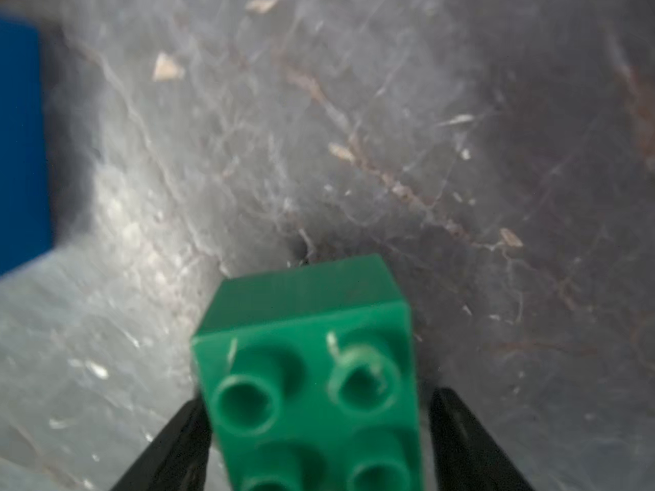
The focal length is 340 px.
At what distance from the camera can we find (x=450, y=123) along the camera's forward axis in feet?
0.260

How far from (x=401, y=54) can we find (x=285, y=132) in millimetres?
30

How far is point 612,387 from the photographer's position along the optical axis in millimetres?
104

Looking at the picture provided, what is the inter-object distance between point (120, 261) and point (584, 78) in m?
0.116

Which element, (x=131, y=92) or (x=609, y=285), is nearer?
(x=131, y=92)

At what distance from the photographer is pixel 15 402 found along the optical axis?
93 millimetres

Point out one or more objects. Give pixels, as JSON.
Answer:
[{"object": "green brick", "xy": [307, 385]}]

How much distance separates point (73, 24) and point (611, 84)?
11.8cm

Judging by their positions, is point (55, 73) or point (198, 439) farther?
point (198, 439)

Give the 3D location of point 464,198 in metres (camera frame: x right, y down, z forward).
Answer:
(0.033, -0.011, 0.085)

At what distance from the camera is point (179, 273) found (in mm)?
85

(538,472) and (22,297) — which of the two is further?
(538,472)

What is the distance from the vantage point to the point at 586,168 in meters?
0.085

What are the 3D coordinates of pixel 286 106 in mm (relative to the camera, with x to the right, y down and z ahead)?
(-9, -29, 76)

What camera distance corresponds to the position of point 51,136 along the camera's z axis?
0.074 m

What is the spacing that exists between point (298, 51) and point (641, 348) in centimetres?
11.8

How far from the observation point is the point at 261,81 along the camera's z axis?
0.074 meters

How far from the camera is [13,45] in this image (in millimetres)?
62
